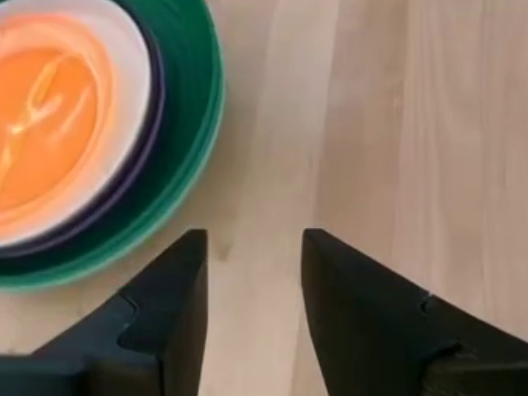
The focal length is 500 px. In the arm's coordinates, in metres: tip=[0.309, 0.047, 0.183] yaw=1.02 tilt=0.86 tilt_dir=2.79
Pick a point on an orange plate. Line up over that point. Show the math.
Orange plate: pixel (5, 121)
Going straight down, the gripper lands at: (308, 368)
Offset right in the image ≈ -0.185 m
Offset up in the image ≈ 0.154 m
Image right, in the arm's axes = (cos(yaw), sin(yaw)) = (cos(1.02), sin(1.02)) = (0.523, 0.852)
Image up, in the arm's axes = (-sin(yaw), cos(yaw)) = (-0.852, 0.523)
Move = offset right × image right + offset up × image up = -0.185 × (0.523, 0.852) + 0.154 × (-0.852, 0.523) = (-0.228, -0.077) m
Target = tip + move = (0.309, 0.047) + (-0.228, -0.077) = (0.081, -0.030) m
Distance to move = √((-0.228)² + (-0.077)²) = 0.241 m
Lined up already (within 0.02 m)? 0.241 ≥ 0.02, so no
